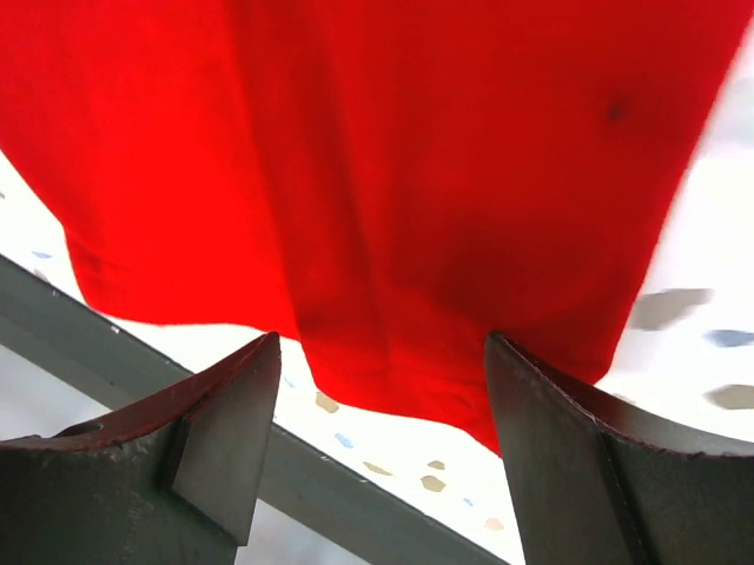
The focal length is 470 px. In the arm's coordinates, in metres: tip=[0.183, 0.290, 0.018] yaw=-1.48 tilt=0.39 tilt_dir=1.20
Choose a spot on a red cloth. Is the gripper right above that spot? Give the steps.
Red cloth: pixel (385, 181)
Where the gripper would land: (391, 326)
Gap right in the image ~ -0.001 m
Gap up in the image ~ 0.053 m
Image right, in the arm's axes = (cos(yaw), sin(yaw)) = (cos(-1.48), sin(-1.48)) = (0.091, -0.996)
Image up, in the arm's axes = (-sin(yaw), cos(yaw)) = (0.996, 0.091)
Move = gap right * image right + gap up * image up = -0.001 * (0.091, -0.996) + 0.053 * (0.996, 0.091) = (0.053, 0.006) m
Goal = tip + move = (0.183, 0.290) + (0.053, 0.006) = (0.236, 0.296) m
Length of the move = sqrt(0.053**2 + 0.006**2) = 0.053 m
Lined up (within 0.02 m)? 0.053 >= 0.02, so no
